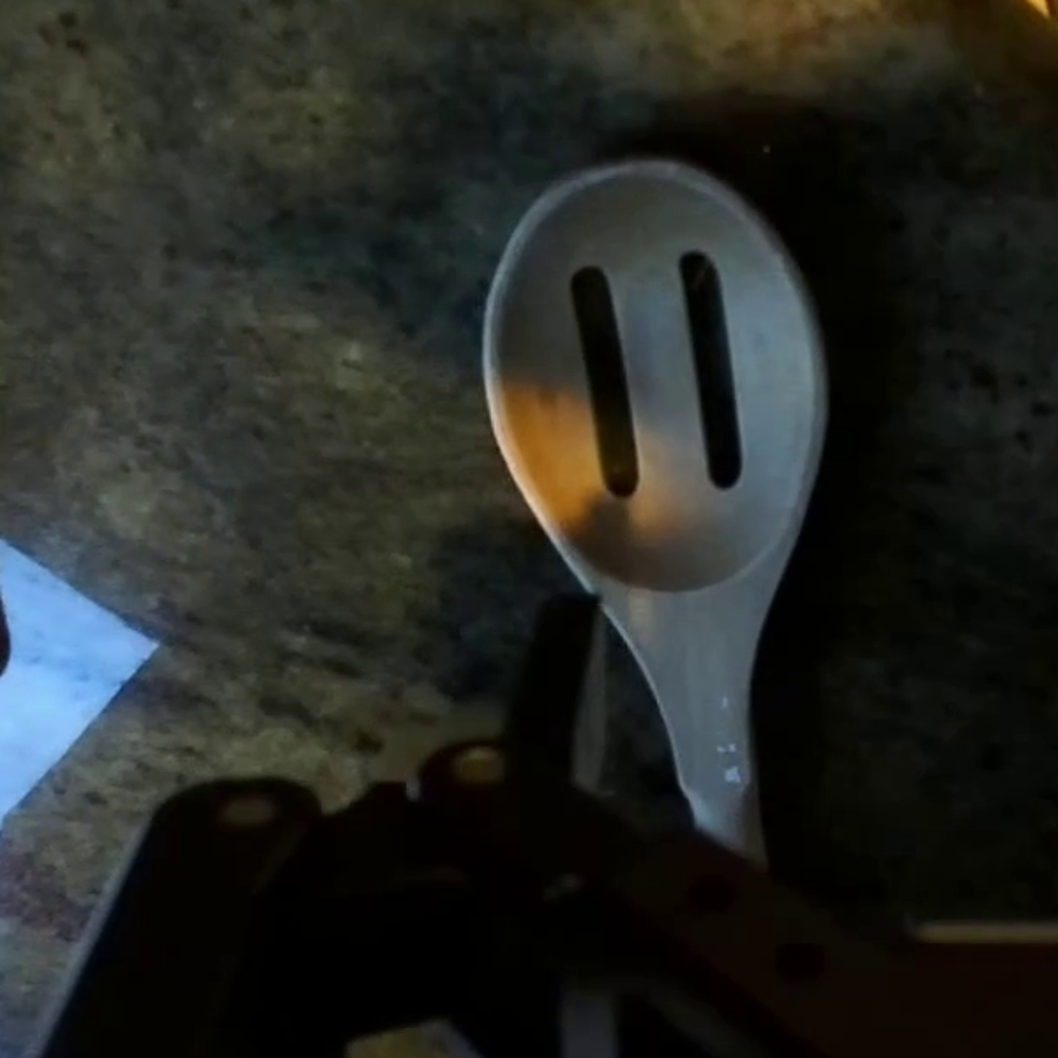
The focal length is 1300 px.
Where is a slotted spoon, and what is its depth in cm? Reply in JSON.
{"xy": [654, 343], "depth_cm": 21.9}
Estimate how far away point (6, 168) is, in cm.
21.9
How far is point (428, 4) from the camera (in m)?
0.204
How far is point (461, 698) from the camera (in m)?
0.253
